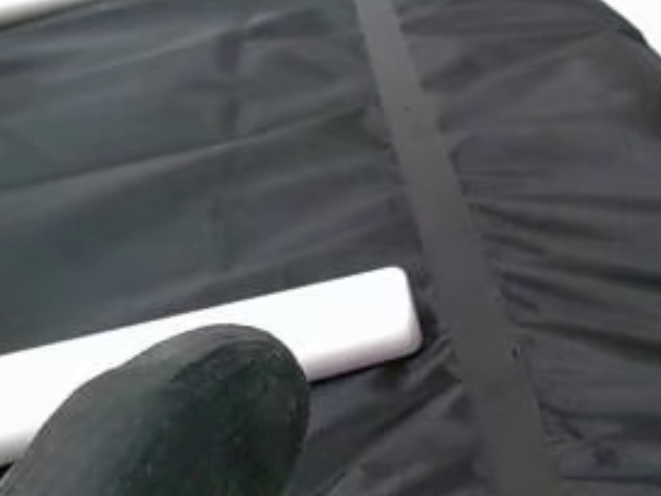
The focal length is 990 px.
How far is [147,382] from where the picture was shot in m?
0.08

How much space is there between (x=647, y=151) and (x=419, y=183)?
0.09 meters

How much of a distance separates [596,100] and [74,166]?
0.761 ft

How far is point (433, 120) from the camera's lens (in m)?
0.41

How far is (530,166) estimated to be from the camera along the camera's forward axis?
1.197ft

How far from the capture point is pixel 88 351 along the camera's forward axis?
0.29 meters

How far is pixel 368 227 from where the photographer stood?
0.35 meters

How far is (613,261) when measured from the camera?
30.6 centimetres

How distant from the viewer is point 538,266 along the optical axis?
0.31 metres

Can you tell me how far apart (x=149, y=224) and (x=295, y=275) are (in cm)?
8.2

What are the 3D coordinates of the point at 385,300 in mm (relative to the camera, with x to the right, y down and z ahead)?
(16, 15, 282)

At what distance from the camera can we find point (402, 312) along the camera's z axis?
281 millimetres

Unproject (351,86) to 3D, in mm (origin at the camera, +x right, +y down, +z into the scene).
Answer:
(10, -75, 456)

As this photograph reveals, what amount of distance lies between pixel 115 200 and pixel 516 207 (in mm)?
169

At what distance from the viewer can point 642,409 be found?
0.25m

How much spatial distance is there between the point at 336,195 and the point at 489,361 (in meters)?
0.12

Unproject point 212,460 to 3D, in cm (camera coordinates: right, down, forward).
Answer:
(-0.9, 1.7, 8.2)
